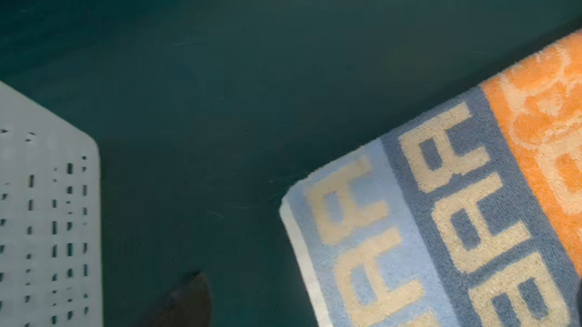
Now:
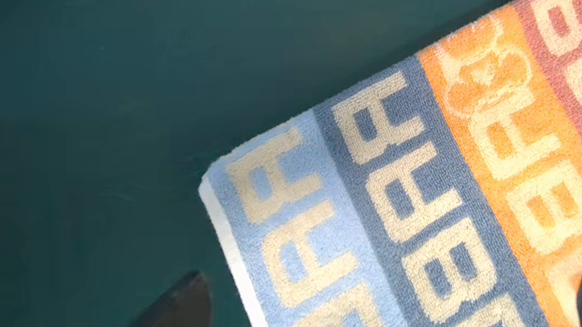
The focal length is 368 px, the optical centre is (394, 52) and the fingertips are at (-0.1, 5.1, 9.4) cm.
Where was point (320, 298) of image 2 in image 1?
[388, 323]
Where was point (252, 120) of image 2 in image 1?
[326, 147]
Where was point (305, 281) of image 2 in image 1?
[374, 305]
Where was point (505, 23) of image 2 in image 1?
[573, 52]
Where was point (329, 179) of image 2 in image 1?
[396, 206]
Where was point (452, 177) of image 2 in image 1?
[519, 210]
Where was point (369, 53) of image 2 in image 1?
[434, 85]
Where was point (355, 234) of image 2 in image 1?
[422, 261]
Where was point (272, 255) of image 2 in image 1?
[343, 277]
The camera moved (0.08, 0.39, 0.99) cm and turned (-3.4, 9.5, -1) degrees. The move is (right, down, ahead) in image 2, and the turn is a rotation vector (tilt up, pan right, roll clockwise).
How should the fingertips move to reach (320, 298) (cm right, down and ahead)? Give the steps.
Same point in image 1: (388, 323)
Lens distortion: small
Without the rotation = (388, 323) rotated by (3.4, -9.5, 1) degrees = (323, 294)
Disparity in y = 294 - 298 = -4 px, too small to triangulate
Estimated depth ≈ 17.9 cm
Right of the camera ≈ -3.6 cm
Down from the camera ≈ 11.2 cm
Offset = (right, down, depth) - fingertips = (-3.6, 11.2, 17.9) - (-0.1, 5.1, 9.4) = (-3.5, 6.1, 8.5) cm
Between the fingers? no
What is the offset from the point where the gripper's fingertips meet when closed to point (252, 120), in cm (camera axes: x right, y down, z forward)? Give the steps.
Same point in image 1: (326, 147)
Lens distortion: small
Without the rotation = (326, 147) rotated by (3.4, -9.5, 1) degrees = (260, 126)
Disparity in x = 260 - 252 = 8 px, too small to triangulate
Estimated depth ≈ 20.7 cm
Right of the camera ≈ -8.0 cm
Down from the camera ≈ 3.6 cm
Offset = (right, down, depth) - fingertips = (-8.0, 3.6, 20.7) - (-0.1, 5.1, 9.4) = (-7.9, -1.5, 11.3) cm
Between the fingers? no
